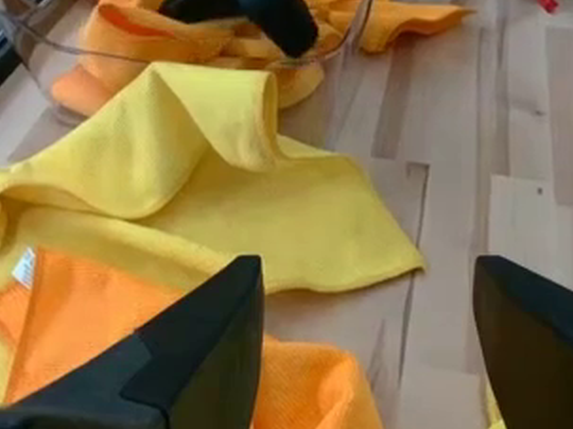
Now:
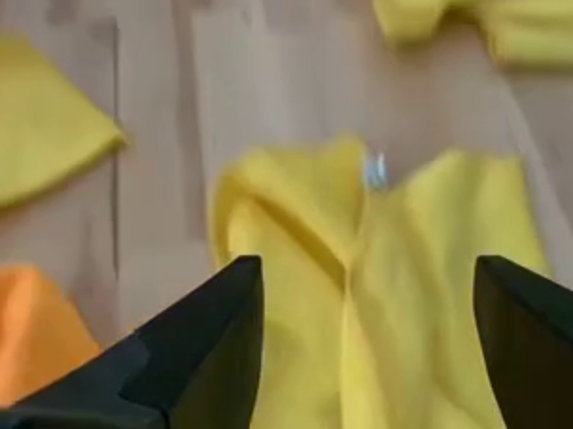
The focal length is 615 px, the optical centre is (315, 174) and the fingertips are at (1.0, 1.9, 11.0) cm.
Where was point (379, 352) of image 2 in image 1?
out of view
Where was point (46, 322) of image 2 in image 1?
[357, 406]
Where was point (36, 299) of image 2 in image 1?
[352, 383]
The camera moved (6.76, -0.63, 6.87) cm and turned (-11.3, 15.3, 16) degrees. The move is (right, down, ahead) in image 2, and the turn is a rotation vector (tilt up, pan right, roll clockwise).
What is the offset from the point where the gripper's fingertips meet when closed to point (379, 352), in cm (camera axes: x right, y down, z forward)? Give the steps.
In image 1: out of view, so can't triangulate
Estimated depth ~ 24.0 cm
Right of the camera = (x - centre x) * depth / focal length = (379 - 315) * 24.0 / 615 = 2.5 cm
Down from the camera = (y - centre y) * depth / focal length = (352 - 174) * 24.0 / 615 = 6.9 cm
From the fingertips = (right, down, depth) - fingertips = (2.5, 6.9, 24.0) - (1.0, 1.9, 11.0) = (1.5, 5.0, 13.0) cm
Between the fingers? no
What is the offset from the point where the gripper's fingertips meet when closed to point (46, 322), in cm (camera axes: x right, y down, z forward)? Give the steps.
In image 1: (357, 406)
Lens distortion: small
Corrected for the turn = (357, 406) rotated by (11.3, -15.3, -16) degrees = (239, 280)
Shift in x = 239 - 46 = 193 px
Pixels from centre = 239 - 315 = -76 px
Depth = (focal length * move right - pixels from centre * move ahead) / shift = (615 * 6.76 - (-76) * 6.87) / 193 = (4157.4 - (-522.12)) / 193 = 4679.52 / 193 = 24.2 cm
Right of the camera = (x - centre x) * depth / focal length = (46 - 315) * 24.2 / 615 = -10.6 cm
Down from the camera = (y - centre y) * depth / focal length = (322 - 174) * 24.2 / 615 = 5.8 cm
From the fingertips = (right, down, depth) - fingertips = (-10.6, 5.8, 24.2) - (1.0, 1.9, 11.0) = (-11.6, 3.9, 13.2) cm
Between the fingers? no
